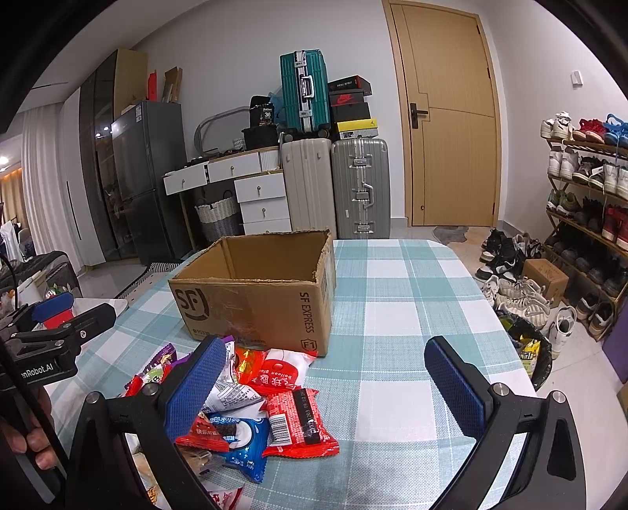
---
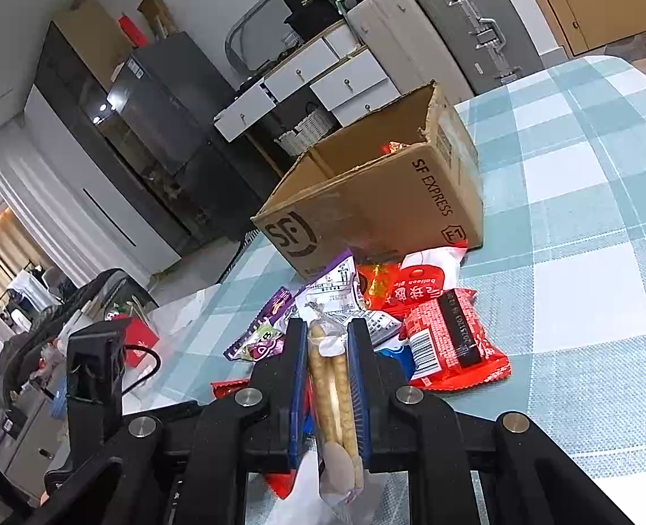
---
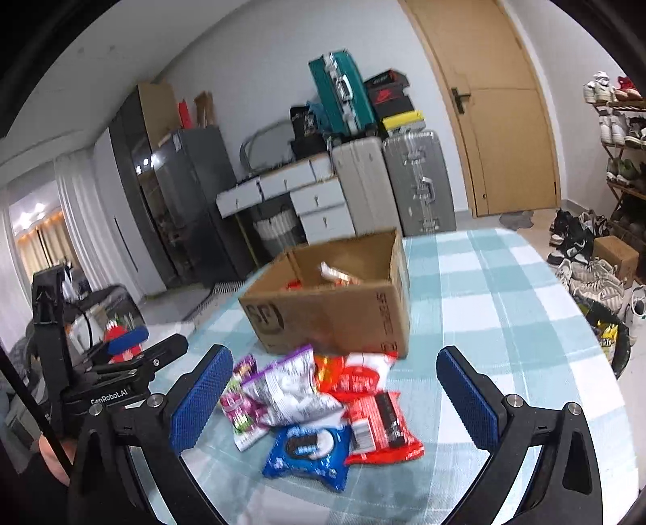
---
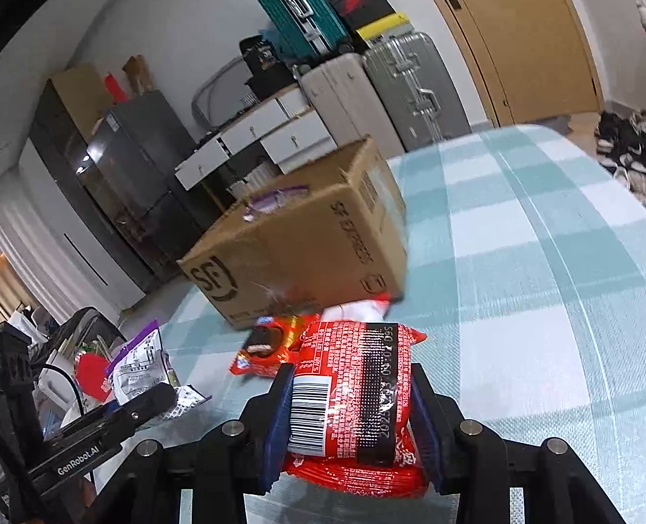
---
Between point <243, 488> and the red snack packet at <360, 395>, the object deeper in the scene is the red snack packet at <360, 395>.
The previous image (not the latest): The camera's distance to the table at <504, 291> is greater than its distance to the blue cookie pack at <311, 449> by 14.9cm.
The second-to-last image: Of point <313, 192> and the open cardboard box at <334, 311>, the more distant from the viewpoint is point <313, 192>.
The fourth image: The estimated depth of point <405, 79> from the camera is 138.7cm.
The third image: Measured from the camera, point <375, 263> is 41.9cm away.
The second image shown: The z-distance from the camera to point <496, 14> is 116.7cm.
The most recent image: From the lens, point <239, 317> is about 33.0cm away.
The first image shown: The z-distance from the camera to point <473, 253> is 178.9cm.
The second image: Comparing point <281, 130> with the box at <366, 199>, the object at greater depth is point <281, 130>.
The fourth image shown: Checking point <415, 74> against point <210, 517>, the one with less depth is point <210, 517>.
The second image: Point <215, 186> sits 243.8cm from the camera.
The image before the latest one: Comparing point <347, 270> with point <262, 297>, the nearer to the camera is point <262, 297>.
